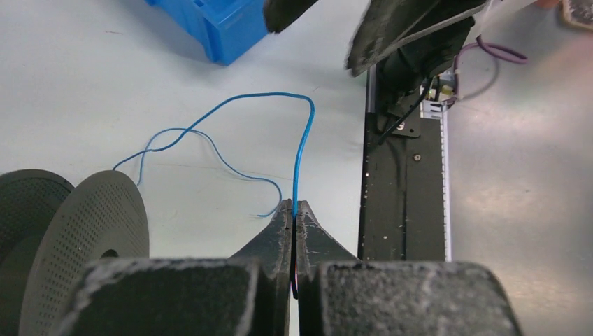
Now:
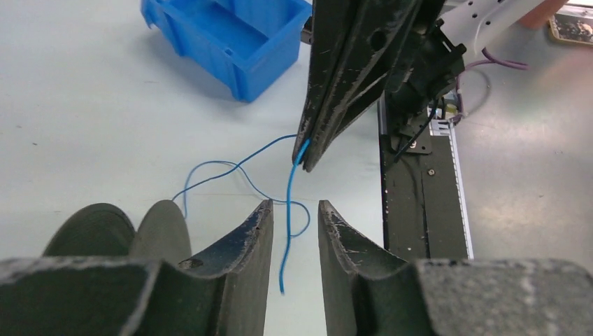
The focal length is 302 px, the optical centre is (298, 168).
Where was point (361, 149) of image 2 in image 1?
[345, 126]
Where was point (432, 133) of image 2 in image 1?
[423, 115]
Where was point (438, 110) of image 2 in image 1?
[432, 90]
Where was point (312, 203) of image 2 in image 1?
[285, 182]
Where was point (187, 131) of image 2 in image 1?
[153, 92]
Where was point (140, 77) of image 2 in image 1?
[102, 26]
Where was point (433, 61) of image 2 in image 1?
[432, 34]
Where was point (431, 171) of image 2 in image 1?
[417, 157]
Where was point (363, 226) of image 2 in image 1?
[338, 210]
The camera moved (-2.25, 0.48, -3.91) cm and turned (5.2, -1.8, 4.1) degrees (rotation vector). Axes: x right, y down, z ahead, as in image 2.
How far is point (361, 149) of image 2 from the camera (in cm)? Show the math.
Same point in image 1: (345, 126)
Lens distortion: small
Without the rotation = (345, 126) rotated by (-5.2, 1.8, -4.1) degrees = (352, 150)
Parallax in x = 352 − 361 = -9 px, too small to triangulate
Depth by eye ≈ 49.2 cm
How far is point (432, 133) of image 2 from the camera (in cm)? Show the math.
Same point in image 1: (423, 115)
Lens distortion: small
Without the rotation = (423, 115) rotated by (-5.2, 1.8, -4.1) degrees = (429, 133)
Parallax in x = 429 − 432 = -3 px, too small to triangulate
Depth by eye ≈ 51.0 cm
